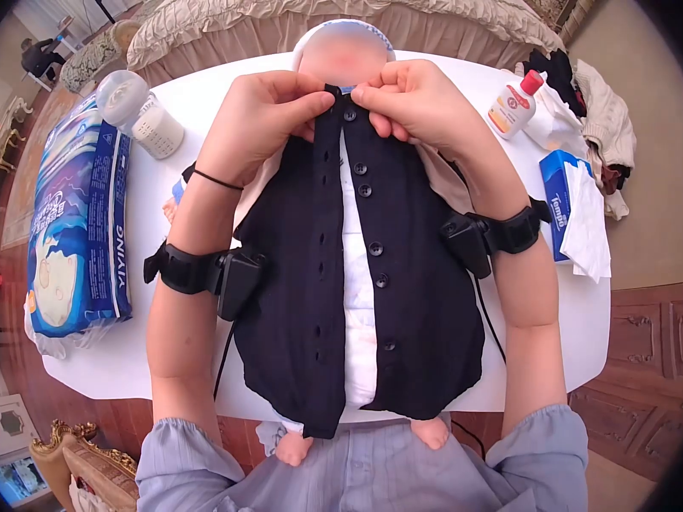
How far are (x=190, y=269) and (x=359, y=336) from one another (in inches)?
5.33

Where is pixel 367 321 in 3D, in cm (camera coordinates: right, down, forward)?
(1.9, 4.7, 18.4)

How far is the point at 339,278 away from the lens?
0.186 meters

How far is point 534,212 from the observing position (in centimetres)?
16.8

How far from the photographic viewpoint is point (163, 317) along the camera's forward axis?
17.8cm

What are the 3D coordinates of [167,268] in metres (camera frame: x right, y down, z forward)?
(-0.132, 0.009, 0.168)

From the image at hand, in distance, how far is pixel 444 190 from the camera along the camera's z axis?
0.808 feet

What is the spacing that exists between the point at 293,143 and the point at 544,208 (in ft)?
0.747

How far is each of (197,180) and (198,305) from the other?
109 millimetres

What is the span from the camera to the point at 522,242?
0.183 metres

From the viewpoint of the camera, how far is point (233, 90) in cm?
15.2

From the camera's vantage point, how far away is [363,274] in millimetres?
192

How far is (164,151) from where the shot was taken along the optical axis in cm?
29.0

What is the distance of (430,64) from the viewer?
15.0 centimetres

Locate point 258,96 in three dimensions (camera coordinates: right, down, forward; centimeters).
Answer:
(-5.8, -11.5, 15.5)
